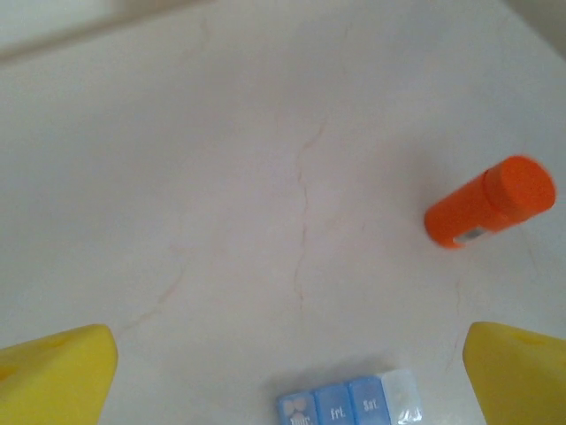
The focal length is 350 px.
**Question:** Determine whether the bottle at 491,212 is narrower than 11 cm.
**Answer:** yes

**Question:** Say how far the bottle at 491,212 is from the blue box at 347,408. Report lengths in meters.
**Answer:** 0.198 m

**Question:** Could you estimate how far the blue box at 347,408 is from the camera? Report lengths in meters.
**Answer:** 0.276 m

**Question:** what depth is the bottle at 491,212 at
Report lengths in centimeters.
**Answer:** 28.6 cm

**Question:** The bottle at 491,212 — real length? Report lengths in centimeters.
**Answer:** 11.6 cm

